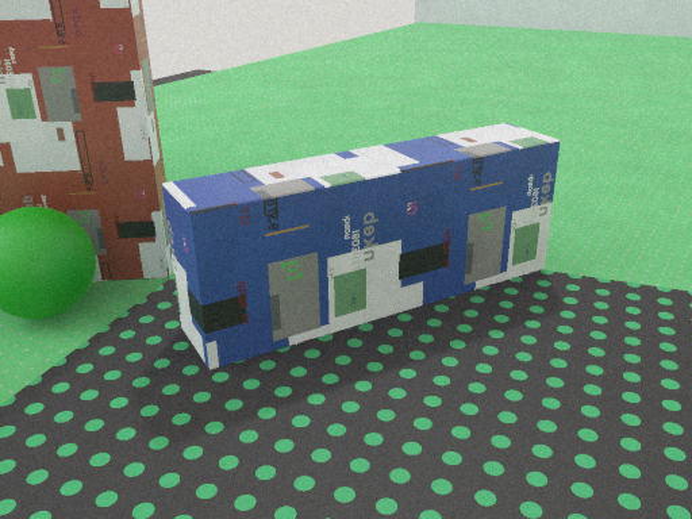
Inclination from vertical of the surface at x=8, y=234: 54 degrees
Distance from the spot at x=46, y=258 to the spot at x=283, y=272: 135 millimetres
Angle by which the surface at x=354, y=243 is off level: 90 degrees
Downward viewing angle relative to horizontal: 26 degrees
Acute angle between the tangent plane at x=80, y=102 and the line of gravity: 0 degrees
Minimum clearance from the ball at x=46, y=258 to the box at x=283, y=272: 58 millimetres
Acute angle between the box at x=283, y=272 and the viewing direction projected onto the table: 61 degrees
